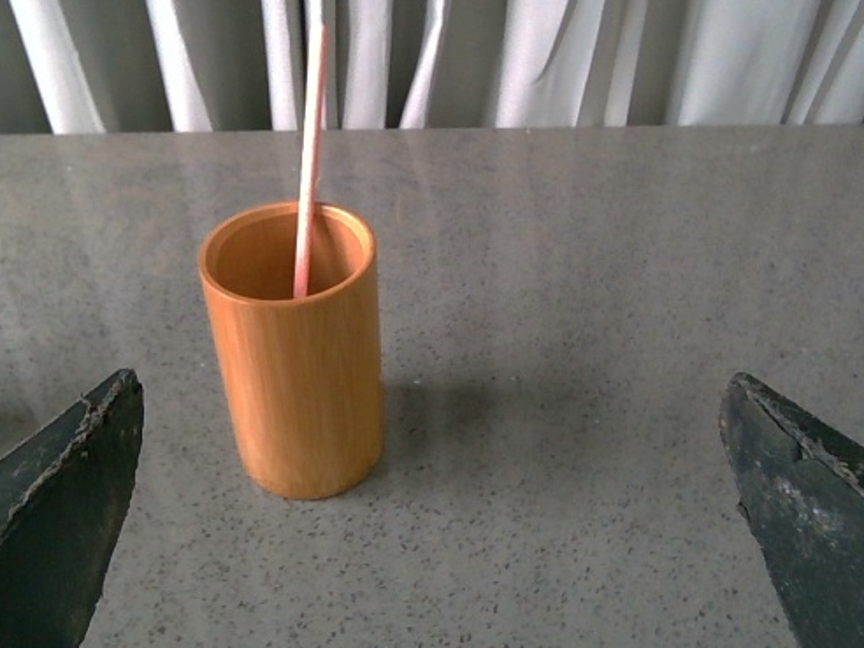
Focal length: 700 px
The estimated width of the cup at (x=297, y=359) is 7.4 centimetres.
